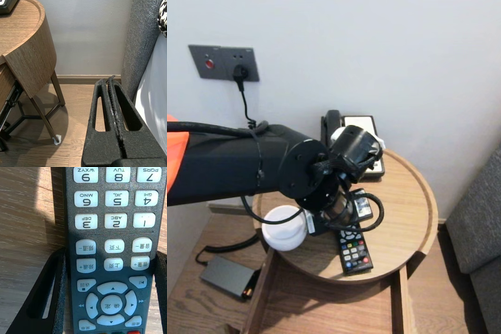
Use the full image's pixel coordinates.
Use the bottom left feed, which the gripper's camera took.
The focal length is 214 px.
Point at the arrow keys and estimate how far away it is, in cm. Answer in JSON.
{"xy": [111, 320], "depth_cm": 14.0}
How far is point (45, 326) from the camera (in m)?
0.08
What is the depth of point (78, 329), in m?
0.14
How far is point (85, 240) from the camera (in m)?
0.12
